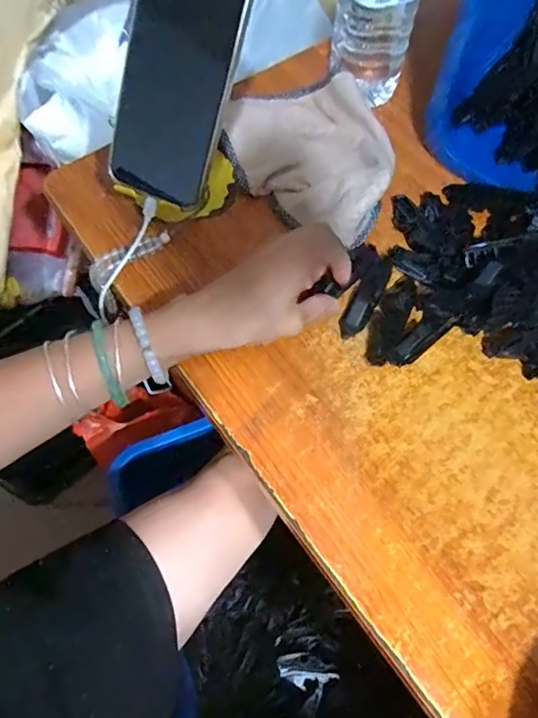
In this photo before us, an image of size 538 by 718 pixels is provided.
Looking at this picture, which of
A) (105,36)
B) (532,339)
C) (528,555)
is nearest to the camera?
(528,555)

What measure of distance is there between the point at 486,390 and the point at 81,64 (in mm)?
708

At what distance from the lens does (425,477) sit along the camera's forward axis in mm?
358

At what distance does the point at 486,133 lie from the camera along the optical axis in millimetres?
464

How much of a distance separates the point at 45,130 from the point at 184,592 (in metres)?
0.474

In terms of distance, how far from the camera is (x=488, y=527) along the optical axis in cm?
34.3

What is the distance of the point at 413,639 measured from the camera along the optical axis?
315mm

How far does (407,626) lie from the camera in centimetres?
31.9

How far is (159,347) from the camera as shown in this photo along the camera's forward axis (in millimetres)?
342

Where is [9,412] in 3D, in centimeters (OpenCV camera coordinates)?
(-16.3, 3.3, 32.8)

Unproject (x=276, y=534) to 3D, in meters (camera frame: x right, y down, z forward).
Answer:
(0.011, 0.252, 0.747)

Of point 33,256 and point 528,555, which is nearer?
point 528,555

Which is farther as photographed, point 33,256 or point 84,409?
point 33,256

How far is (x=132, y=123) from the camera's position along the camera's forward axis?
0.393 metres

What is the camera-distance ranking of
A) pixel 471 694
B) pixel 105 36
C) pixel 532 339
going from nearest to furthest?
pixel 471 694
pixel 532 339
pixel 105 36

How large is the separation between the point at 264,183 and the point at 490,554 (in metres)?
0.336

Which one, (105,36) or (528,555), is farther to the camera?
(105,36)

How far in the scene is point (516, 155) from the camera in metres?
0.460

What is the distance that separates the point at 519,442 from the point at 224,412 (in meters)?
0.213

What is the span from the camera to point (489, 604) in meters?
0.324

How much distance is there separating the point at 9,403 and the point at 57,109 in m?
0.341

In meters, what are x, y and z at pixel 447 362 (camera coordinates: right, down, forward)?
(0.137, 0.003, 0.396)

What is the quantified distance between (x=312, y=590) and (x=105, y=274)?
52.5 centimetres
